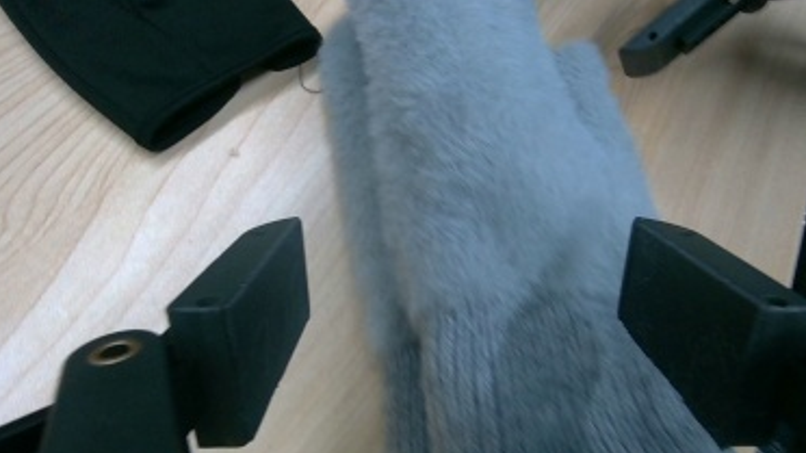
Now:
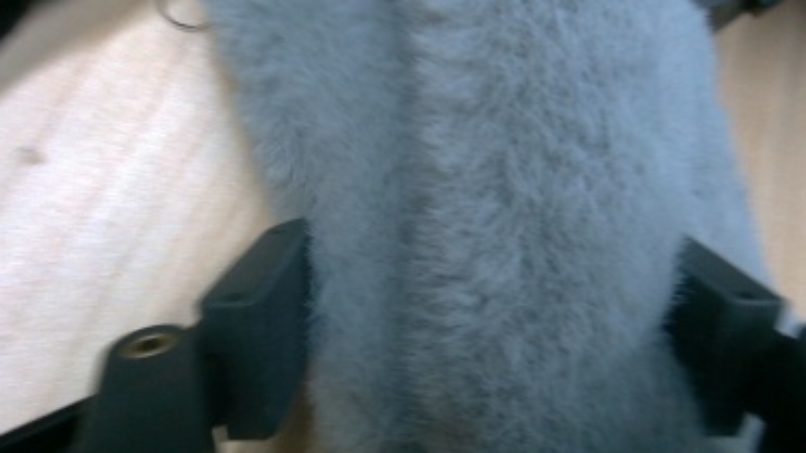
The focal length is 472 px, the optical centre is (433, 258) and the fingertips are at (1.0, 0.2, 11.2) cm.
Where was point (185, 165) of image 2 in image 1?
[305, 161]
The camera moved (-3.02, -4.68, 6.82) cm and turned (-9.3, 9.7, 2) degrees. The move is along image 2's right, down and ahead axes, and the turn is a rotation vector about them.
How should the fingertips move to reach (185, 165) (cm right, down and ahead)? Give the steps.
Same point in image 1: (305, 161)
Lens distortion: small
Without the rotation = (305, 161) rotated by (9.3, -9.7, -2) degrees = (200, 75)
Disparity in y = 75 - 165 = -90 px
Pixels from centre = 75 - 258 = -183 px
Depth = (focal length * move down - pixels from centre * move ahead) / disparity = (472 * (-4.68) - (-183) * 6.82) / (-90) = (-2208.96 - (-1248.06)) / (-90) = -960.9 / (-90) = 10.7 cm
Right of the camera = (x - centre x) * depth / focal length = (185 - 433) * 10.7 / 472 = -5.6 cm
Down from the camera = (y - centre y) * depth / focal length = (165 - 258) * 10.7 / 472 = -2.1 cm
Offset = (right, down, depth) - fingertips = (-5.6, -2.1, 10.7) - (1.0, 0.2, 11.2) = (-6.6, -2.3, -0.5) cm
Between the fingers? no
